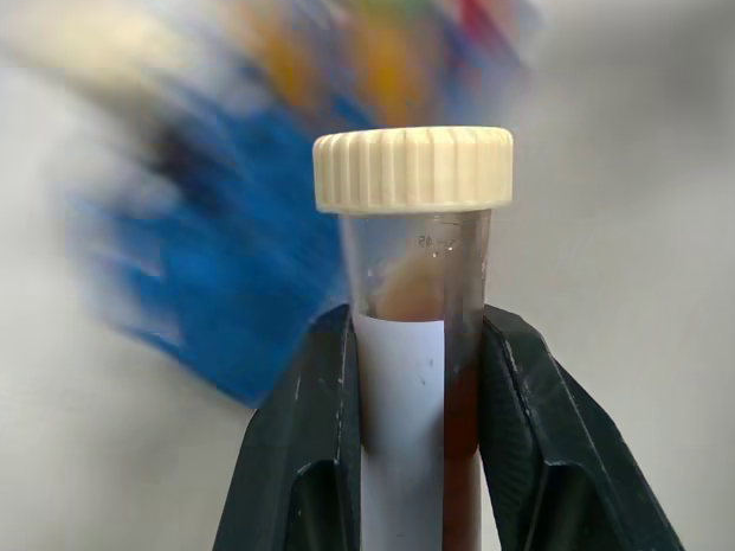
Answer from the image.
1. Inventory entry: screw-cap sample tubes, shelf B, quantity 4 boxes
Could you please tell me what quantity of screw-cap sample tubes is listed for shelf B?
4 boxes
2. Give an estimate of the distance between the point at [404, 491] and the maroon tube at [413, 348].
about 0.026 meters
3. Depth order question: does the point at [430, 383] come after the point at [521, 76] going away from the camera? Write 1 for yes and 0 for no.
0
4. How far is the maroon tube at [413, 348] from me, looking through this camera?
about 0.075 meters
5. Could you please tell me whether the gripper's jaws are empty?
No, they are not.
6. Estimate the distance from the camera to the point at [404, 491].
about 0.080 meters
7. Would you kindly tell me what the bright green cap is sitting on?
The cap is cream, not green; it's on a tube.
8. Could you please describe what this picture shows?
A dark two-jawed gripper holds a clear capped tube with reddish-brown contents and a white label, in front of a blurred blue object with orange and red parts on a pale surface.
